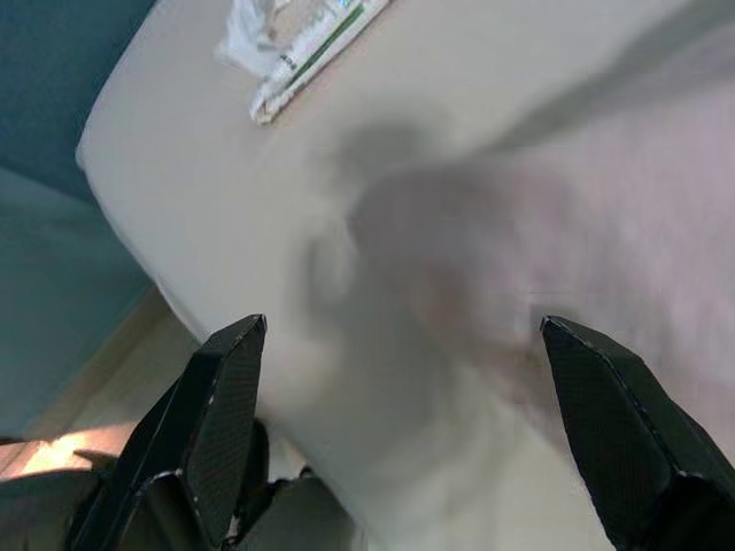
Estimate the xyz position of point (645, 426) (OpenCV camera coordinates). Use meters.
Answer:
(0.043, 0.025, 0.072)

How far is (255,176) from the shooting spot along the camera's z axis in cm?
28.8

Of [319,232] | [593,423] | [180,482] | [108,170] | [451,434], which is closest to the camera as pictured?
[180,482]

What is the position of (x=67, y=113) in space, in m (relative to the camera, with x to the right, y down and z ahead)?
(-0.254, -0.130, 0.389)

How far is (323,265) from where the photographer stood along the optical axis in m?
0.253

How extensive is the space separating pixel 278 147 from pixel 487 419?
0.198 meters

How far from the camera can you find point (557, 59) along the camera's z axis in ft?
0.795

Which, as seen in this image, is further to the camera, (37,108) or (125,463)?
(37,108)

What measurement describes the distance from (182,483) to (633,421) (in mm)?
70

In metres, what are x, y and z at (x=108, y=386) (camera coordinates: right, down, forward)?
(-0.487, 0.224, 0.864)

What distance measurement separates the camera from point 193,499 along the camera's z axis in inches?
2.67

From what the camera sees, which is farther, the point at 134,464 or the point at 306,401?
the point at 306,401

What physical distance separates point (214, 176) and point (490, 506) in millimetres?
245

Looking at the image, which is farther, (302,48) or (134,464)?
(302,48)

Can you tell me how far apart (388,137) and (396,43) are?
0.216ft

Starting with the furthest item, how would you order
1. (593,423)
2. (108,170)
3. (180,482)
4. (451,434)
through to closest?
(108,170), (451,434), (593,423), (180,482)

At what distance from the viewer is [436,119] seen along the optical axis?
0.254m

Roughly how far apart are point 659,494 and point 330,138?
0.805ft

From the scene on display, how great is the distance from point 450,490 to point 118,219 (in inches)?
10.95

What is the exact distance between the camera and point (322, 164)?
0.895 ft

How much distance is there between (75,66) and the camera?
37.1 cm

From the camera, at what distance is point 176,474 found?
0.065 m

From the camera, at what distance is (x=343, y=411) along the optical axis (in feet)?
0.753
